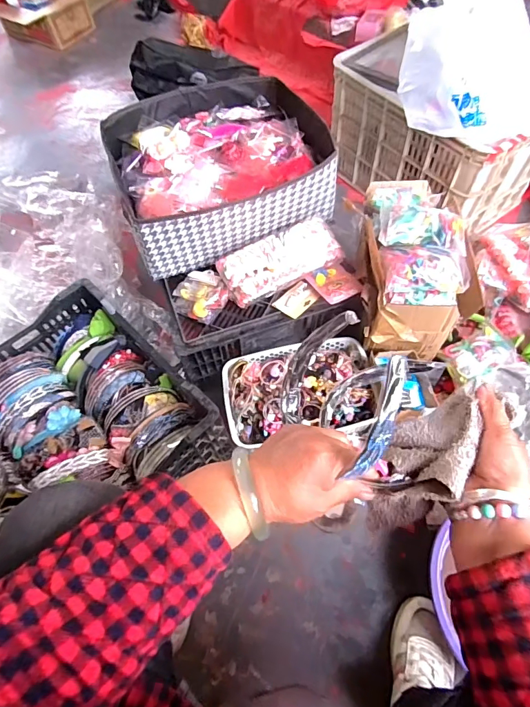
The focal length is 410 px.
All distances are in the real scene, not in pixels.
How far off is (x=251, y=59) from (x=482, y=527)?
191.0cm

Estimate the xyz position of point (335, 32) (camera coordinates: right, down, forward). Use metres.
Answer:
(0.240, -1.093, 1.377)

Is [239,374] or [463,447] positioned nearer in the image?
[463,447]

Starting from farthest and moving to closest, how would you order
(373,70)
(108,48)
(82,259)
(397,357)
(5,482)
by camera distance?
(108,48) → (373,70) → (82,259) → (5,482) → (397,357)

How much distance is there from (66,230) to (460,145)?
37.90 inches

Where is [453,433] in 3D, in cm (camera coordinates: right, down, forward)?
(15.9, 6.7, 35.1)

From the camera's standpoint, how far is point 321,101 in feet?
5.211

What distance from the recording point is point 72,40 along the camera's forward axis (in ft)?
5.688

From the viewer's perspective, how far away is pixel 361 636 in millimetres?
710

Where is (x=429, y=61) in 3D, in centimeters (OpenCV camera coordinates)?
(30.9, -54.9, 76.1)

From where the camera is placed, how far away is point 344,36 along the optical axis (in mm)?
1374

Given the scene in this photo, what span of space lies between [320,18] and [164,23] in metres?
0.910

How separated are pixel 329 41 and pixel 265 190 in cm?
108.2

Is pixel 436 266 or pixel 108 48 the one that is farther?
pixel 108 48

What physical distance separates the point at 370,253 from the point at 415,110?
0.341 meters

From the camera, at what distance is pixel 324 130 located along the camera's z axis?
0.799 metres

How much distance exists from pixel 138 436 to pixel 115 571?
0.421m

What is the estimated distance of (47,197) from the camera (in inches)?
41.60

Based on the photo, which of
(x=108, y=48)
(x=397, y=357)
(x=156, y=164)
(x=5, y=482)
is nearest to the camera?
(x=397, y=357)

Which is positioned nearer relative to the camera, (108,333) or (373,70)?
(108,333)

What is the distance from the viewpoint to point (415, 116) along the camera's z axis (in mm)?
826

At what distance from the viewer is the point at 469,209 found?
3.281 feet

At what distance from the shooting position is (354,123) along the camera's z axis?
109.4 centimetres
